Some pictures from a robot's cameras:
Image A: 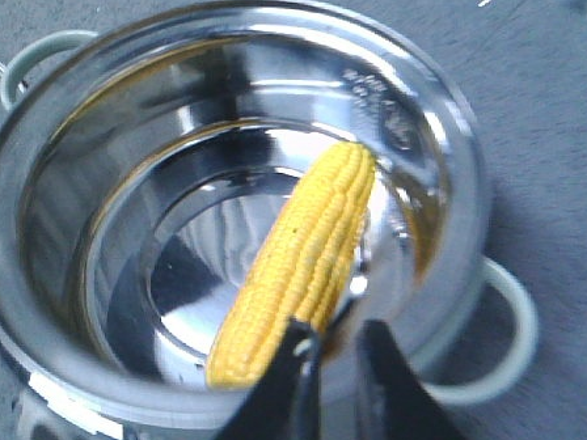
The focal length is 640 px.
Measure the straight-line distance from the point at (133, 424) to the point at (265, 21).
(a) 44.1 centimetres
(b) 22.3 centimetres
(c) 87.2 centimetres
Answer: b
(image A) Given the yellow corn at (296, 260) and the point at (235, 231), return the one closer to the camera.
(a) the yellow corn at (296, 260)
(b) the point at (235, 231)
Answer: a
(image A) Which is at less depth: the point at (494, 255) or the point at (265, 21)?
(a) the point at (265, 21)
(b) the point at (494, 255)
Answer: a
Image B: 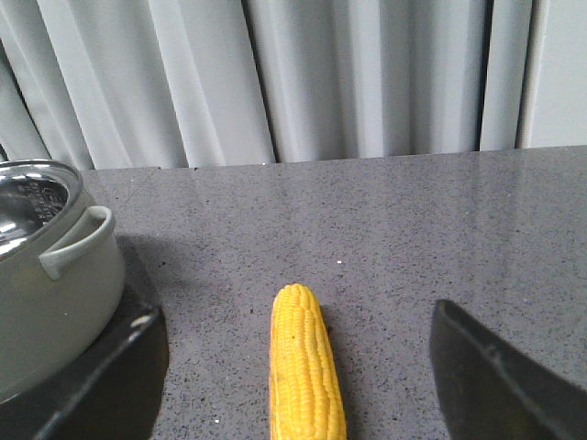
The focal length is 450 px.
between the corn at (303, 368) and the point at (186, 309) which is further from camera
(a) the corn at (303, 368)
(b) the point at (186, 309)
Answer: b
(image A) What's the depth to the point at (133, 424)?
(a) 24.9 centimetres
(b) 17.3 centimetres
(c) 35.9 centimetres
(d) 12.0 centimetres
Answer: a
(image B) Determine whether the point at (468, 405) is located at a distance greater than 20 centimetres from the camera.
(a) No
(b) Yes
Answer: a
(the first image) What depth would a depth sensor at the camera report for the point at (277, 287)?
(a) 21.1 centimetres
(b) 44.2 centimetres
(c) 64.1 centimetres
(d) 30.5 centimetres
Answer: d
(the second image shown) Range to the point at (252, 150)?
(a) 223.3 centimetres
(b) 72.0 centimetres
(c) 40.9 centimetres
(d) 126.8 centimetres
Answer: b
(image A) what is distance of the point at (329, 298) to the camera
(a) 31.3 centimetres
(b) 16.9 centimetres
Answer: a
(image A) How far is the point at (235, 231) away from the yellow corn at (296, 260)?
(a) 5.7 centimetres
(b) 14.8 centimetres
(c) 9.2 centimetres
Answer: c
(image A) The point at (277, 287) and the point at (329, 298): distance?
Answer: 2.7 centimetres
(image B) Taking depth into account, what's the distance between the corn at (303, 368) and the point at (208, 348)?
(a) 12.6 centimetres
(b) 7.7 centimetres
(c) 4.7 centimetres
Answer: a
